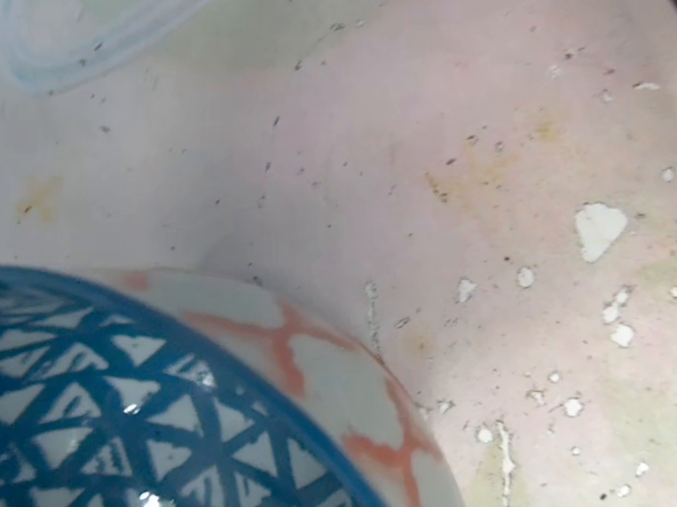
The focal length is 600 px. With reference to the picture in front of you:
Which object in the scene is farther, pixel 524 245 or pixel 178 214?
pixel 178 214

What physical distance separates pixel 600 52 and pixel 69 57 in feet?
0.715

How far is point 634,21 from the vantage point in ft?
0.669

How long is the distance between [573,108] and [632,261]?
0.058 m

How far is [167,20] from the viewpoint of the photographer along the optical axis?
0.880 feet

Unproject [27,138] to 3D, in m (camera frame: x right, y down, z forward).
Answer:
(-0.125, -0.045, 0.287)

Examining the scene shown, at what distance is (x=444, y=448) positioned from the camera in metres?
0.219

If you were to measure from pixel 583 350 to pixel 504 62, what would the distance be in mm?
106

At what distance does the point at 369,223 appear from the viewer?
23.5cm

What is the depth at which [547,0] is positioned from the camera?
21.6 centimetres

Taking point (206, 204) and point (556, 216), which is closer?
point (556, 216)

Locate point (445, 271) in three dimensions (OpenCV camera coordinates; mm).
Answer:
(42, 7, 223)

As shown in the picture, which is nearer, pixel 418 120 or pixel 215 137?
pixel 418 120

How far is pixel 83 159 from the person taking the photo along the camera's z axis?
277mm

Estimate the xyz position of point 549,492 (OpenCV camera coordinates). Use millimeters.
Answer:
(77, 82, 206)

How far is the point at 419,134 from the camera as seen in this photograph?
23.0 centimetres

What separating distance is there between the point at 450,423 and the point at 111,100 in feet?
0.610

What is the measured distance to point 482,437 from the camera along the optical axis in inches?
8.47

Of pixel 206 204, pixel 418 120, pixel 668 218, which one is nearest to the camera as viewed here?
pixel 668 218

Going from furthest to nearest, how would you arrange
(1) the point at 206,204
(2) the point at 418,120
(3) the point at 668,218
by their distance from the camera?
(1) the point at 206,204
(2) the point at 418,120
(3) the point at 668,218

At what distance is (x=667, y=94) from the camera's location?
0.199 m

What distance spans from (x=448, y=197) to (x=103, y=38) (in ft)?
0.523

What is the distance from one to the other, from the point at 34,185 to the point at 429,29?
17.6 centimetres
